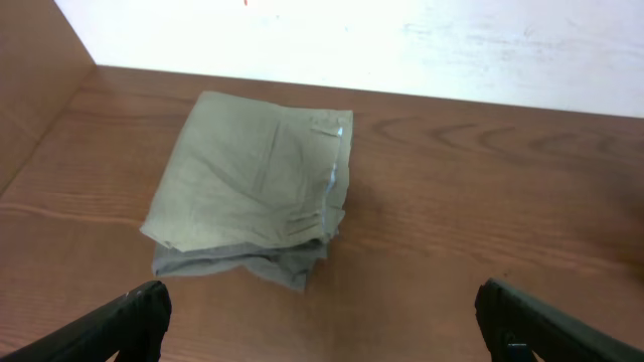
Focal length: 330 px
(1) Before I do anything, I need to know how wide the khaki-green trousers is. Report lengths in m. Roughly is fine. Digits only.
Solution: 0.27
